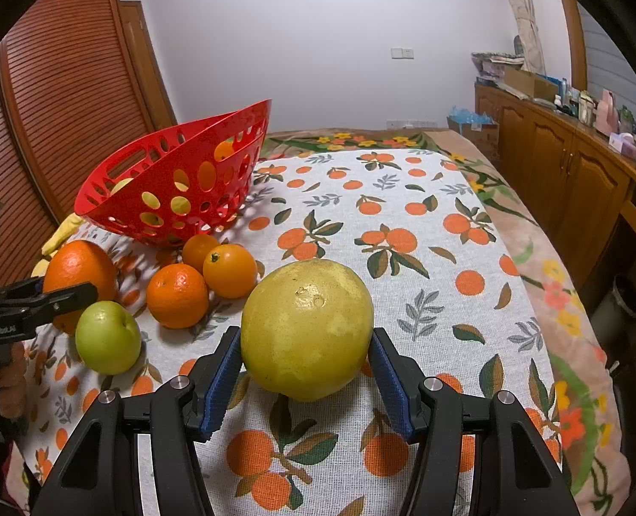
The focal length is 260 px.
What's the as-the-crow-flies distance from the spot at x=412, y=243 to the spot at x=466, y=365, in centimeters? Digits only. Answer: 10.0
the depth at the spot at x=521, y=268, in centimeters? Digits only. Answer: 45.5
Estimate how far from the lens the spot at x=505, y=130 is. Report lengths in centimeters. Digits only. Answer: 121.7
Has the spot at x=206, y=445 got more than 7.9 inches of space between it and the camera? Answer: nope
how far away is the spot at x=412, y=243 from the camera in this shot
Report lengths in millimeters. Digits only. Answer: 189
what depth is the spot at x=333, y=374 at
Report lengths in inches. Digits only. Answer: 3.5
